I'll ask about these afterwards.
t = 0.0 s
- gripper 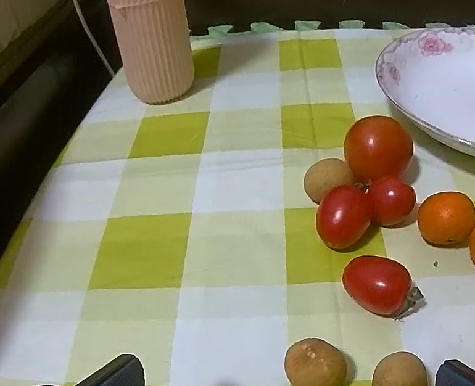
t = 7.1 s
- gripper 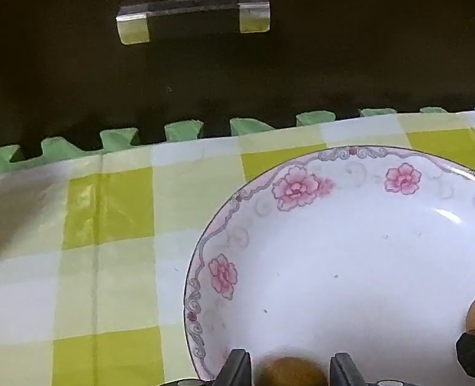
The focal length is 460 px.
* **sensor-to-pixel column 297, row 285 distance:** 215 mm
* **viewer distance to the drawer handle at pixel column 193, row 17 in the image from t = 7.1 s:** 260 mm
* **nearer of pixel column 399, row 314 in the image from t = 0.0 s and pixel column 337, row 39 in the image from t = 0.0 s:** Pixel column 399, row 314 in the image from t = 0.0 s
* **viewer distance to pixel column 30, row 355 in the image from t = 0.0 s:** 220 mm
